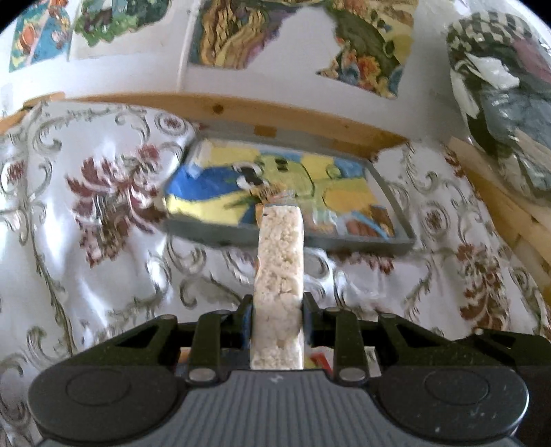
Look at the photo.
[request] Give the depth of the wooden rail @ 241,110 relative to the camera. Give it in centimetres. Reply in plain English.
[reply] From where the picture was taken, the wooden rail @ 241,110 is about 47.2 centimetres away.
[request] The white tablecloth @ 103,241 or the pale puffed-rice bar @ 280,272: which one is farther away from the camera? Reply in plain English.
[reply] Measured from the camera, the farther of the white tablecloth @ 103,241 and the pale puffed-rice bar @ 280,272 is the white tablecloth.
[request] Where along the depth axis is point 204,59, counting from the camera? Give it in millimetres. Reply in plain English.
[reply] Measured from the camera, point 204,59 is 437 millimetres away.
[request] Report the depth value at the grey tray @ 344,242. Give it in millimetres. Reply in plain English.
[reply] From the lens, the grey tray @ 344,242 is about 330 millimetres away.
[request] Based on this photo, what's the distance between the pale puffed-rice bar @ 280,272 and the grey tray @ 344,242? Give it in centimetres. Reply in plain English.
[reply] From the pale puffed-rice bar @ 280,272 to the grey tray @ 344,242 it is 20.6 centimetres.
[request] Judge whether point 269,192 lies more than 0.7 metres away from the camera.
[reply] no
